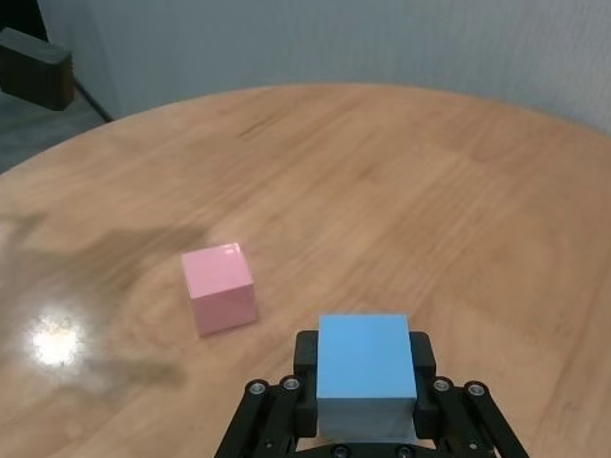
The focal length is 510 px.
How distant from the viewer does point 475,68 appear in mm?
496

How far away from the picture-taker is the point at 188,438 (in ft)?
0.716

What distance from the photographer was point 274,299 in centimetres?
27.5

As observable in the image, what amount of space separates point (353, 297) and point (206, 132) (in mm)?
197

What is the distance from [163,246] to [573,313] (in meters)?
0.236

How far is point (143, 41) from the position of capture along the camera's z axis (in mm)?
1223

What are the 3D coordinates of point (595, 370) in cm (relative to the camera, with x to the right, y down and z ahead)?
(14.4, 7.0, 24.3)

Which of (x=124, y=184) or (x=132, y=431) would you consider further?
(x=124, y=184)

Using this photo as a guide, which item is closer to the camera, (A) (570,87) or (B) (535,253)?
(B) (535,253)

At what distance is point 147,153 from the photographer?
0.374 meters

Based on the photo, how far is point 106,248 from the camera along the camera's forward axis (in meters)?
0.302

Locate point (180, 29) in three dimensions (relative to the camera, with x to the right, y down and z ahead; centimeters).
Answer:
(-25.5, -40.8, 102.9)

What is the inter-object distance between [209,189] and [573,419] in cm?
25.0

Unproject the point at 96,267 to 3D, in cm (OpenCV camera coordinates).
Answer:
(-11.8, 2.1, 29.0)

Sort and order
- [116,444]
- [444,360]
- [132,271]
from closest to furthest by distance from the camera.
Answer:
[116,444], [444,360], [132,271]

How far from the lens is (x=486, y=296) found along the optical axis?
27.8cm

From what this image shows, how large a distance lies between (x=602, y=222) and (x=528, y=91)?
18.2 centimetres

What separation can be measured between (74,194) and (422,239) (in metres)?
0.229

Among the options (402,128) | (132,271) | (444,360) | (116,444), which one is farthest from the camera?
(402,128)

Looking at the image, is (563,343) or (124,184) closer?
(563,343)

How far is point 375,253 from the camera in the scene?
0.989 feet

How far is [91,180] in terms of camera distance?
34.9 cm

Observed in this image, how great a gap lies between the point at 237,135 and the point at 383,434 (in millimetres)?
289
